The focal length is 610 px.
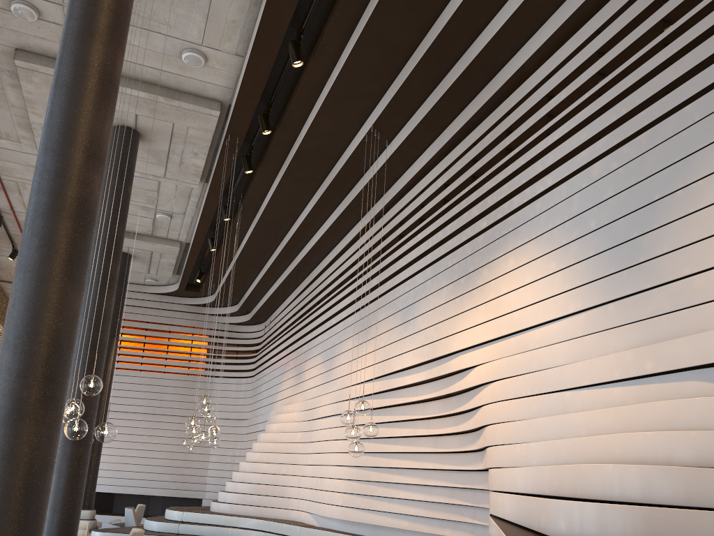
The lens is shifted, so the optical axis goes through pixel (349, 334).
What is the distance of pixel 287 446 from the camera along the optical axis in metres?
10.5

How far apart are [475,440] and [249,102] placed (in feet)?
15.6

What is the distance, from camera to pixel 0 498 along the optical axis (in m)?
3.10

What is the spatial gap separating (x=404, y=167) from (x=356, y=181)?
1010mm

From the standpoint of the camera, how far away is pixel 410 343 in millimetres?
6845

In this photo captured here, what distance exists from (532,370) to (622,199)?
4.57 feet

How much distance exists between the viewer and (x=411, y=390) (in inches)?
274

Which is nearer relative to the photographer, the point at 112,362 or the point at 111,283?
the point at 111,283

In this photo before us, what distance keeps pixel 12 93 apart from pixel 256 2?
3855 millimetres

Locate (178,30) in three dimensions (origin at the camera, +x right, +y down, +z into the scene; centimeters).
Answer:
(-182, -323, 653)

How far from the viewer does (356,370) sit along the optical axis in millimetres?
8391

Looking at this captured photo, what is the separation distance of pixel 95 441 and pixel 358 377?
670 cm

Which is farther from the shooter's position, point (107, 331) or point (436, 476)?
point (107, 331)

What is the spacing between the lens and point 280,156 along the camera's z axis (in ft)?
28.2

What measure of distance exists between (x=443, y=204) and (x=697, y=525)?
15.6 ft

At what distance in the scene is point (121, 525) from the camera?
13241 millimetres

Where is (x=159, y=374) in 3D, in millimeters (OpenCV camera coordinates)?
(-4852, 1014, 15656)

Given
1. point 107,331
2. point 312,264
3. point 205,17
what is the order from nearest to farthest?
point 205,17, point 107,331, point 312,264

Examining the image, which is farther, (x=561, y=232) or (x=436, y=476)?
(x=436, y=476)

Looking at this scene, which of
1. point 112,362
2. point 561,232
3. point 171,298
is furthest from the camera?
point 171,298

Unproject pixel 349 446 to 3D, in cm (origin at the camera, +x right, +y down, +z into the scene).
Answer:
(0, 114, 627)

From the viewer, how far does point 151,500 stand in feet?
51.9

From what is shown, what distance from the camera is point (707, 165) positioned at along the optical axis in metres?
3.44
